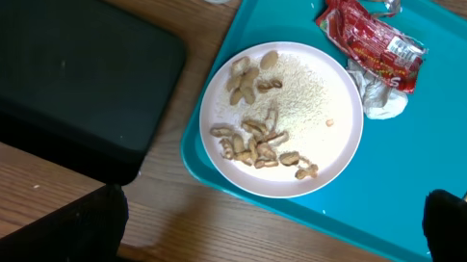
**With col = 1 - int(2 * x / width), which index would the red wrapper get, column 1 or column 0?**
Column 0

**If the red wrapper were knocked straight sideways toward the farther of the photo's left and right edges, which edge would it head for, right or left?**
Left

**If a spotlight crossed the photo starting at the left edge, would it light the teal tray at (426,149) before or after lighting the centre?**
After

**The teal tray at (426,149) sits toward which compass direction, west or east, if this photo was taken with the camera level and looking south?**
West

